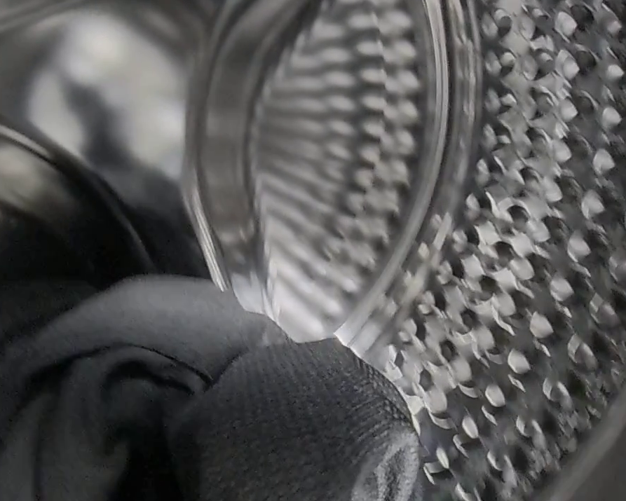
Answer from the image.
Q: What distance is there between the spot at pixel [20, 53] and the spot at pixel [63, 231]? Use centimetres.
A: ~8.8 cm
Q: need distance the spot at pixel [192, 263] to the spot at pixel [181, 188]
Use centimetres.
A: Looks like 4.0 cm.
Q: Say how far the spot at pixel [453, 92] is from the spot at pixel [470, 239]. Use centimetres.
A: 12.3 cm
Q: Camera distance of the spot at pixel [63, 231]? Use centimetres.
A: Its depth is about 15.8 cm.
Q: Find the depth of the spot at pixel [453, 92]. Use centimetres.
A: That's 30.0 cm.
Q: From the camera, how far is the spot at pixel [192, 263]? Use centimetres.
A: Close to 18.7 cm.
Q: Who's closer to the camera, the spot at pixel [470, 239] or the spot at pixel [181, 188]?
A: The spot at pixel [181, 188] is the nearer one.
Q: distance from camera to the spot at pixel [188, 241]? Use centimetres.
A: Around 18.4 cm.
